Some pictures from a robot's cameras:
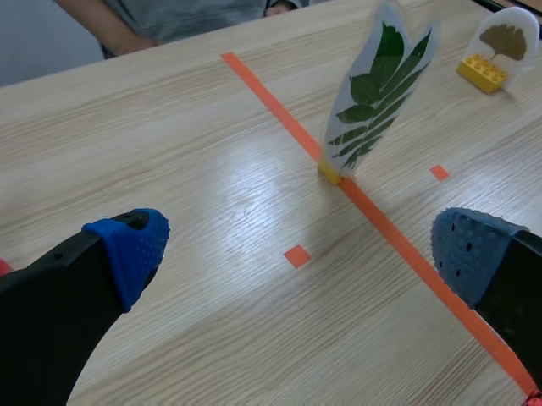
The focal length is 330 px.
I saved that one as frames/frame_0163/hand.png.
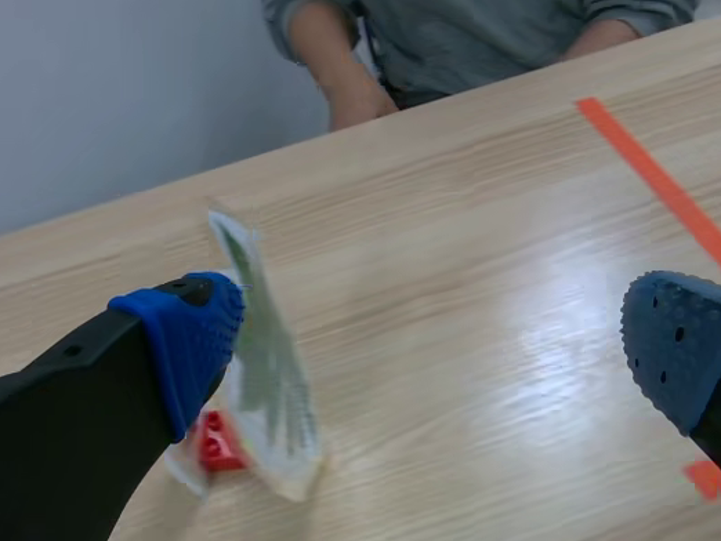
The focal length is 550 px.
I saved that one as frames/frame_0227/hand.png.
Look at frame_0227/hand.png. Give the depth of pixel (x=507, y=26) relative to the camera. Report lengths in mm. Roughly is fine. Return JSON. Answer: {"result_mm": 636}
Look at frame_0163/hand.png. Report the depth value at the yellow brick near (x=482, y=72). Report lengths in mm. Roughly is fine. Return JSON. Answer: {"result_mm": 480}
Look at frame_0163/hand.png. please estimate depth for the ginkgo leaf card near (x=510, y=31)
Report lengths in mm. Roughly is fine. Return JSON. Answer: {"result_mm": 447}
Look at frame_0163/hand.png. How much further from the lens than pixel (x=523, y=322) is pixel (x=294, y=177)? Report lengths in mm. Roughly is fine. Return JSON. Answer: {"result_mm": 298}
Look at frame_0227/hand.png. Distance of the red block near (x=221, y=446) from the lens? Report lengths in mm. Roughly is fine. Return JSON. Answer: {"result_mm": 330}
